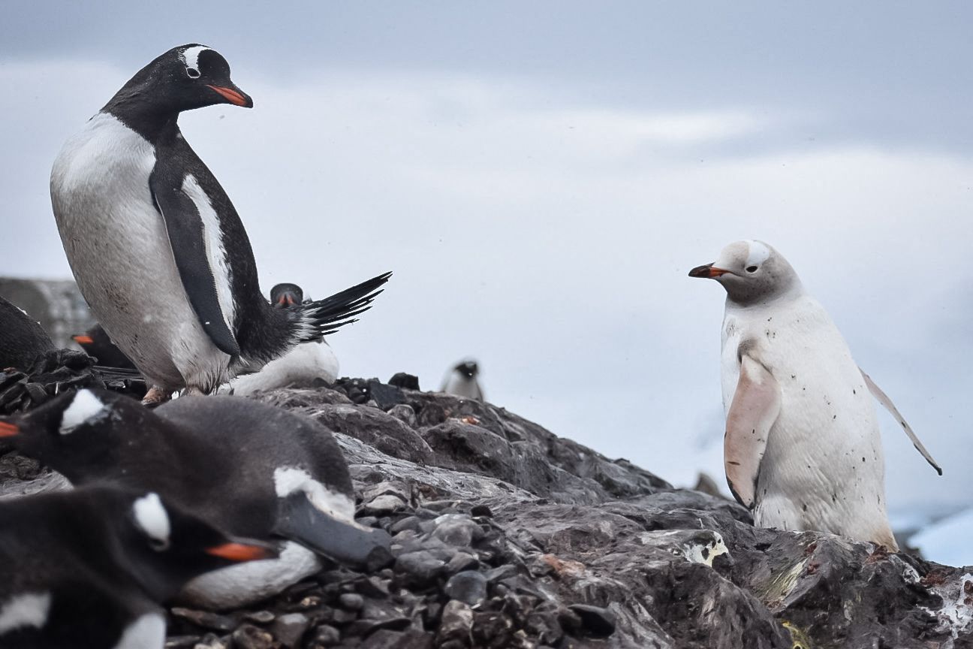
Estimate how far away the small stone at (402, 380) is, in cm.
739.5
